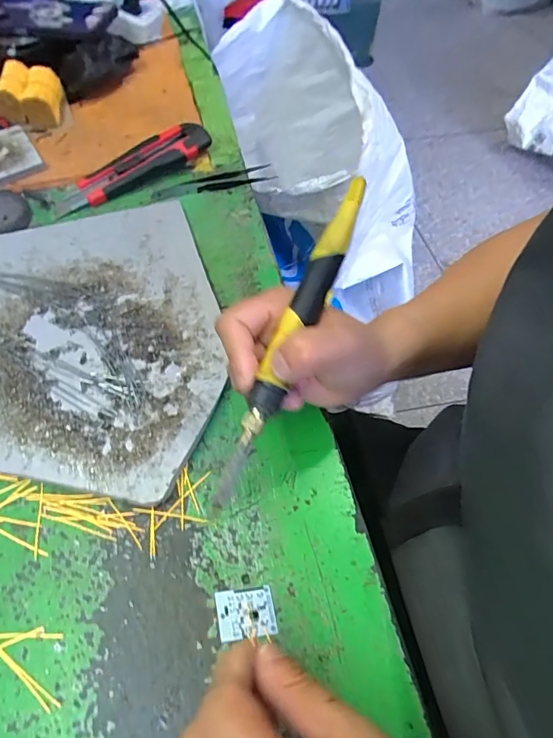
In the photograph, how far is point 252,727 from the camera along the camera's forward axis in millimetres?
150

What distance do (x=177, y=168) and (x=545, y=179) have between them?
1744 mm

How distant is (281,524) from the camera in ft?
0.922

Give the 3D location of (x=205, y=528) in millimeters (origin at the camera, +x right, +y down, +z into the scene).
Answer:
(-46, 100, 273)

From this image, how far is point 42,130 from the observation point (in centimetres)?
48.3

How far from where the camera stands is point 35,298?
0.348 metres

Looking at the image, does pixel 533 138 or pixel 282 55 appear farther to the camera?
pixel 533 138

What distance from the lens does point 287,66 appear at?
2.916 ft

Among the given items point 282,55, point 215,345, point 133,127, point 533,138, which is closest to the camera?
point 215,345

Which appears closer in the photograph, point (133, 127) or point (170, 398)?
point (170, 398)

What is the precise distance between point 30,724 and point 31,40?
0.663 meters

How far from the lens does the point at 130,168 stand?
439 millimetres

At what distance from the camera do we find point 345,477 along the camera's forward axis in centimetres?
30.3

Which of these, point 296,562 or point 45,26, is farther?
point 45,26

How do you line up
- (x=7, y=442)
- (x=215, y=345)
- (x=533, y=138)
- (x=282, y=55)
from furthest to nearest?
(x=533, y=138)
(x=282, y=55)
(x=215, y=345)
(x=7, y=442)

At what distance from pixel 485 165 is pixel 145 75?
1.621m

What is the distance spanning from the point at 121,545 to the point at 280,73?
0.926 metres

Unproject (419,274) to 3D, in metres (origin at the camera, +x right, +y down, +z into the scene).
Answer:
(0.406, -0.276, 1.458)

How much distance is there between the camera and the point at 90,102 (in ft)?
1.695

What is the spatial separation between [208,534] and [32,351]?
7.51 inches

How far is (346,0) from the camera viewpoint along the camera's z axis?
6.796 feet

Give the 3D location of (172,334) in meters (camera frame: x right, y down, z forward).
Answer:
(-0.082, -0.025, 0.339)

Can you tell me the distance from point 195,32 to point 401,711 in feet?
2.555
